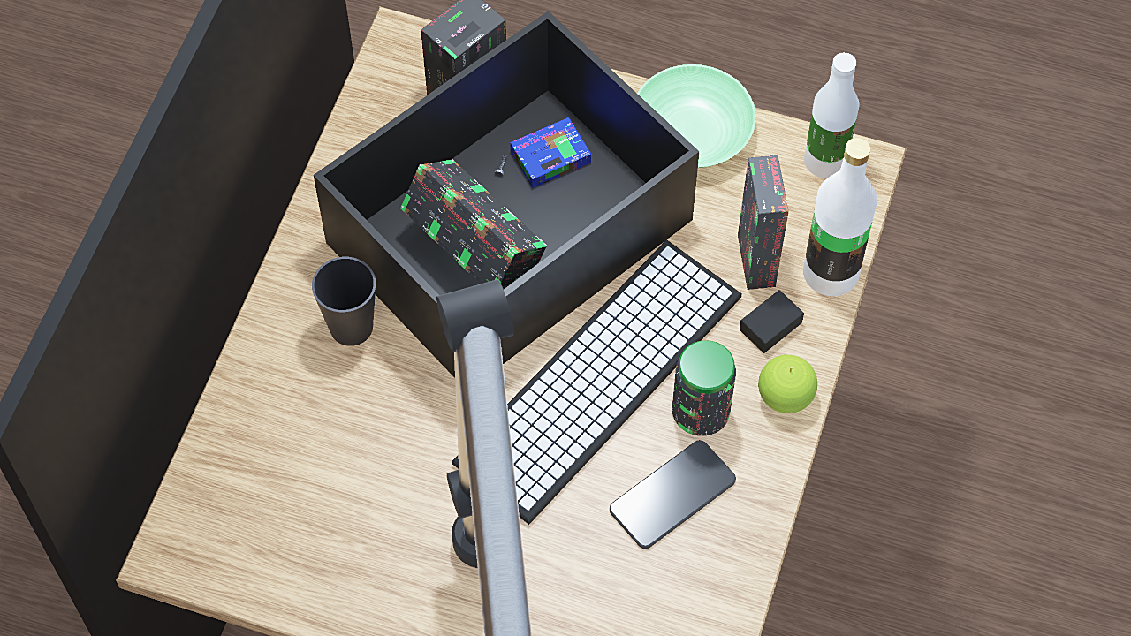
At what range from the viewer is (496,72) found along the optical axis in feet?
9.495

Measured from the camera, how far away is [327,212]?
282.0 cm

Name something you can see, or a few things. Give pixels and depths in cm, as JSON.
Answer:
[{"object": "box", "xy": [762, 222], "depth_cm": 273.0}, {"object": "phone", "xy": [672, 494], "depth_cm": 272.7}]

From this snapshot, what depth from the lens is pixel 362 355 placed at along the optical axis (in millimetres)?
2832

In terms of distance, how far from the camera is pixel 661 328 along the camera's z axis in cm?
283.4

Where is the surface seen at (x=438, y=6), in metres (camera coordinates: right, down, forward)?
(-0.240, -0.588, 4.059)

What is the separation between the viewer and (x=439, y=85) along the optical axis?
9.747 ft

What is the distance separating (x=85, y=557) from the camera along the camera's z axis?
8.941 feet

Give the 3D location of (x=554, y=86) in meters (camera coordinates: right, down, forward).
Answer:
(-0.015, -0.325, 3.008)

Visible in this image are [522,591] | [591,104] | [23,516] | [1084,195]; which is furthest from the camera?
[1084,195]

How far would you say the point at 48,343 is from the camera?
7.904 feet

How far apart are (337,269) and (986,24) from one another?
173.0 centimetres

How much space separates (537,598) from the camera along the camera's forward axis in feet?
8.752

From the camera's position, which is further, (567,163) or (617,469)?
(567,163)

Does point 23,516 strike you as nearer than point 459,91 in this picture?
No

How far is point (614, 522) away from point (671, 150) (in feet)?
1.634

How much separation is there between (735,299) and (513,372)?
0.312 meters

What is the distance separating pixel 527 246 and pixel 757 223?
298 millimetres
